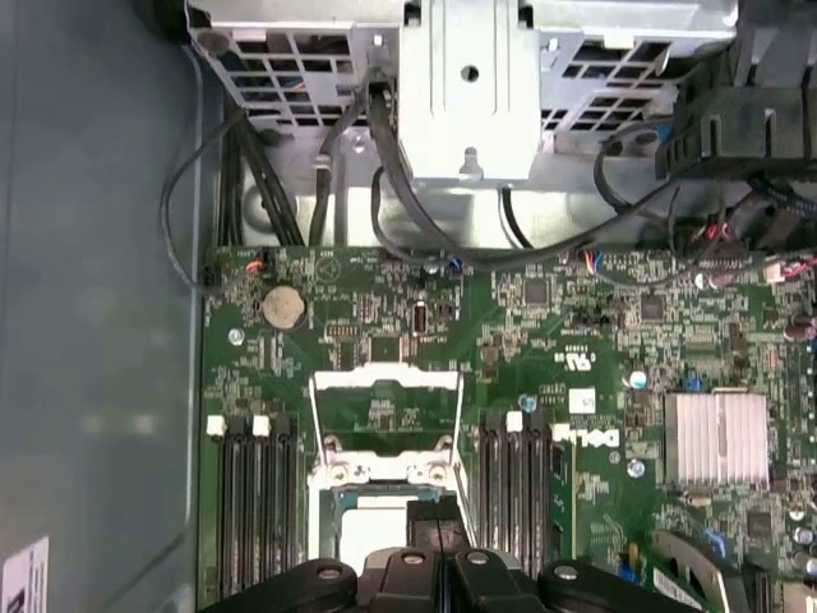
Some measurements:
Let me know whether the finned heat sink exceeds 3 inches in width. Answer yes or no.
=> No.
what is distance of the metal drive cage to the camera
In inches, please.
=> 6.9 inches.
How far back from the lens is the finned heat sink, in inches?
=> 9.4 inches.
